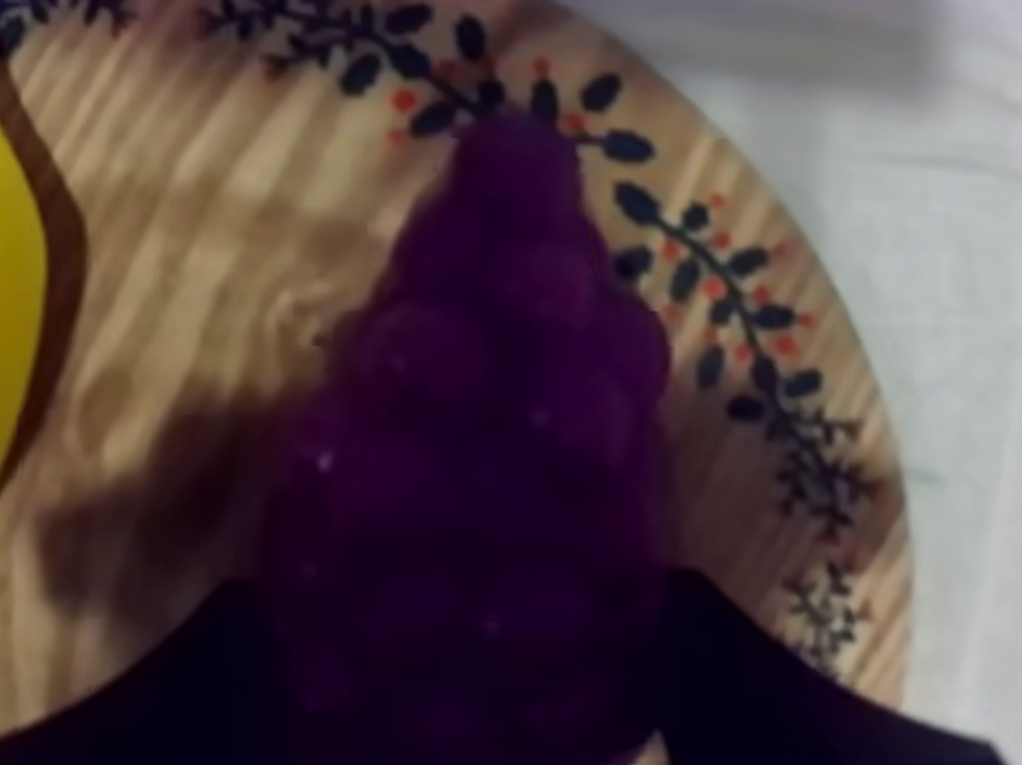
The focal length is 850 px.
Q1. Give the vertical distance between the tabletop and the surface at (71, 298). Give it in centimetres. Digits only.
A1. 0.0

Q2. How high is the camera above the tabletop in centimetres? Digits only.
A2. 13.7

